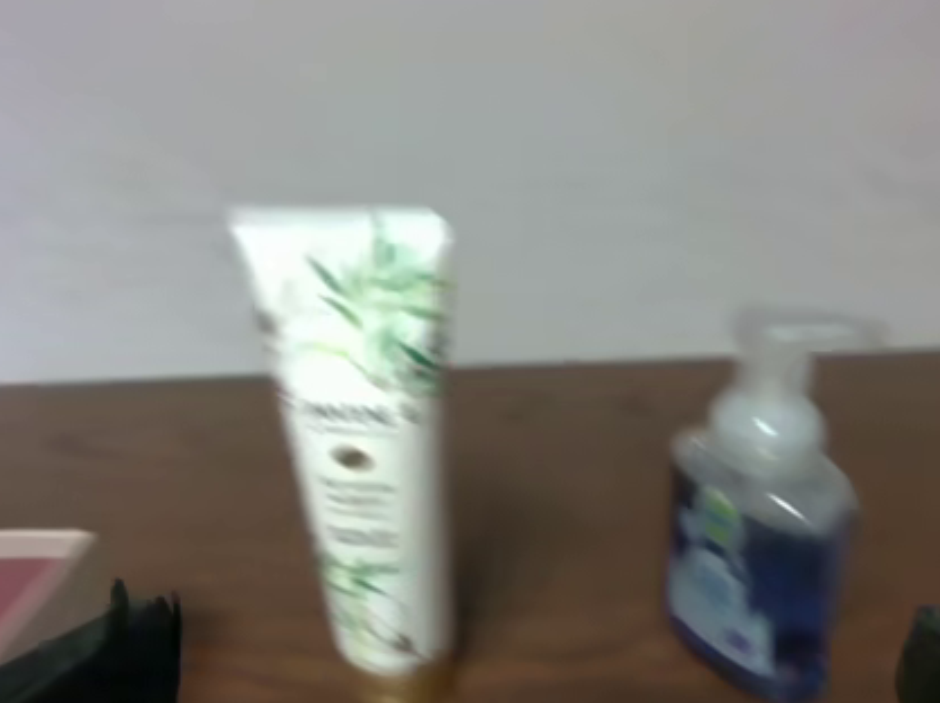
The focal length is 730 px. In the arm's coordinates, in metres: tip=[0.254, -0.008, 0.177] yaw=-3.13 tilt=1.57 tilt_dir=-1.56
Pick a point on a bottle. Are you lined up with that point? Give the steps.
Bottle: pixel (765, 508)
Going straight down, the gripper lands: below the picture
Error right in the picture ~ 0.080 m
Error up in the picture ~ 0.165 m
Picture right, in the arm's axes = (cos(yaw), sin(yaw)) = (cos(-3.13), sin(-3.13)) = (-1.000, -0.012)
Picture up, in the arm's axes = (-sin(yaw), cos(yaw)) = (0.012, -1.000)
Move = error right * picture right + error up * picture up = 0.080 * (-1.000, -0.012) + 0.165 * (0.012, -1.000) = (-0.078, -0.166) m
Target = tip + move = (0.254, -0.008) + (-0.078, -0.166) = (0.176, -0.174) m
Length of the move = sqrt((-0.078)**2 + (-0.166)**2) = 0.183 m
Lined up (within 0.02 m)? 0.183 >= 0.02, so no
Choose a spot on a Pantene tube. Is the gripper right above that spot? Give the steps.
Pantene tube: pixel (346, 264)
Going straight down, the gripper lands: below the picture
Error right in the picture ~ -0.063 m
Error up in the picture ~ 0.168 m
Picture right, in the arm's axes = (cos(yaw), sin(yaw)) = (cos(-3.13), sin(-3.13)) = (-1.000, -0.012)
Picture up, in the arm's axes = (-sin(yaw), cos(yaw)) = (0.012, -1.000)
Move = error right * picture right + error up * picture up = -0.063 * (-1.000, -0.012) + 0.168 * (0.012, -1.000) = (0.065, -0.167) m
Target = tip + move = (0.254, -0.008) + (0.065, -0.167) = (0.319, -0.175) m
Length of the move = sqrt(0.065**2 + (-0.167)**2) = 0.179 m
Lined up (within 0.02 m)? 0.179 >= 0.02, so no
